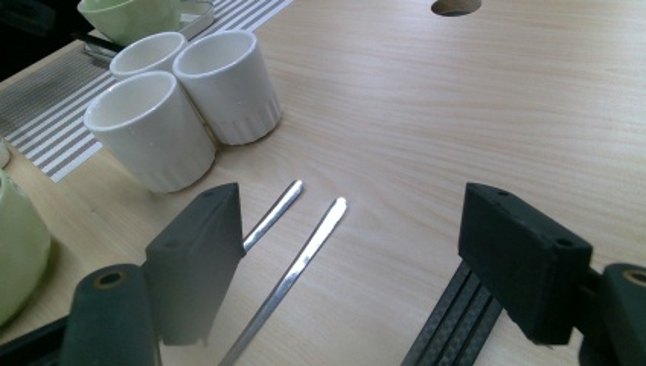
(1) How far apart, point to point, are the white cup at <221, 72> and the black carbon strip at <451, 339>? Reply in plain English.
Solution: Straight-line distance, the white cup at <221, 72> to the black carbon strip at <451, 339>: 19.9 centimetres.
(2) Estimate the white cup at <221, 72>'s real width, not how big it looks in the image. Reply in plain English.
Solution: The span of the white cup at <221, 72> from edge to edge is 5.7 centimetres.
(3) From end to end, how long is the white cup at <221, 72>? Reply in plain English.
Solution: Along its longest axis, the white cup at <221, 72> measures 8.5 centimetres.
